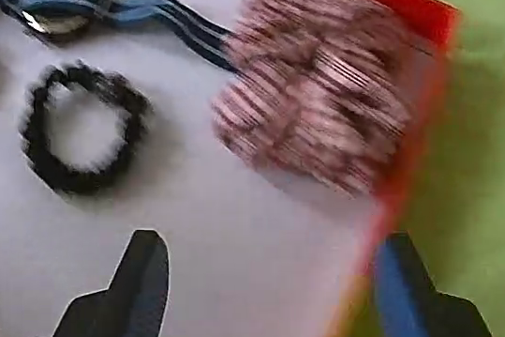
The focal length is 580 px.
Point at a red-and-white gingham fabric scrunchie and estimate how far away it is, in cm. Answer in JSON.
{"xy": [313, 103], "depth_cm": 18.9}
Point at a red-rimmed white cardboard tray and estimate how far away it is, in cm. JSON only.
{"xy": [271, 255], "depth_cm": 19.6}
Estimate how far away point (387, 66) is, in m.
0.219
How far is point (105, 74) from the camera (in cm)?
23.0
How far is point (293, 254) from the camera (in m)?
0.196
